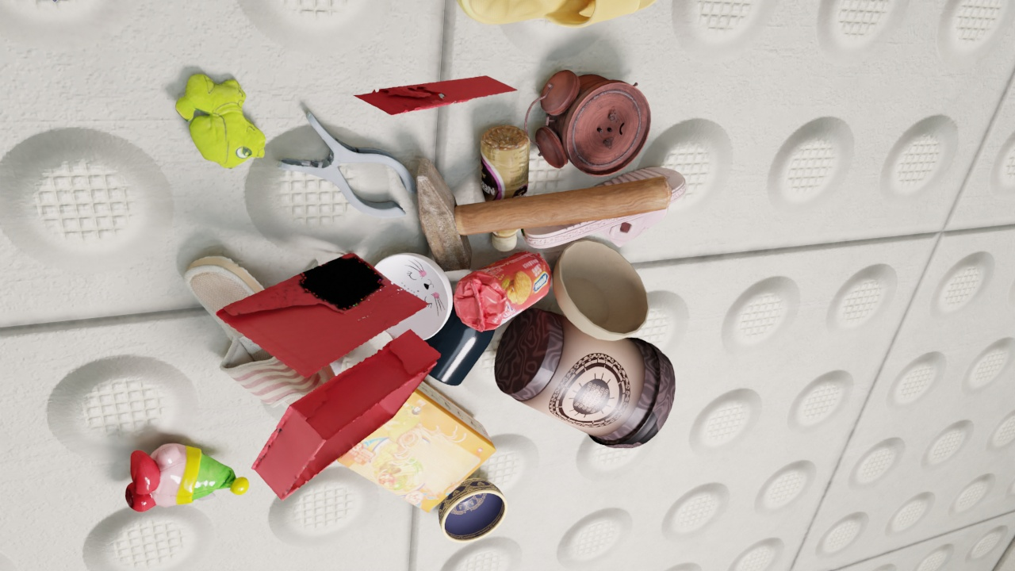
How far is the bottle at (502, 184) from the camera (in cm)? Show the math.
Endpoints: (505, 124), (505, 252)
True size ≈ 16.1 cm
Size in pixels = 252 - 124 = 128 px
Focal length ≈ 730 px
Distance = focal length × true size / size in pixels = 730 × 16.1 / 128 = 91.8 cm
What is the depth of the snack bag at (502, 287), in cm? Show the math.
Endpoints: (456, 315), (546, 261)
True size ≈ 13.7 cm
Size in pixels = √((546 - 456)² + (315 - 261)²) = 105 px
Distance = focal length × true size / size in pixels = 730 × 13.7 / 105 = 95.2 cm
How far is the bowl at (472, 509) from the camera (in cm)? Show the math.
Endpoints: (446, 535), (497, 487)
True size ≈ 11.4 cm
Size in pixels = √((497 - 446)² + (535 - 487)²) = 70 px
Distance = focal length × true size / size in pixels = 730 × 11.4 / 70 = 118.9 cm
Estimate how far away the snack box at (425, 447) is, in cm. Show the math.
Endpoints: (382, 487), (464, 410)
True size ≈ 16.3 cm
Size in pixels = √((464 - 382)² + (487 - 410)²) = 112 px
Distance = focal length × true size / size in pixels = 730 × 16.3 / 112 = 106.2 cm
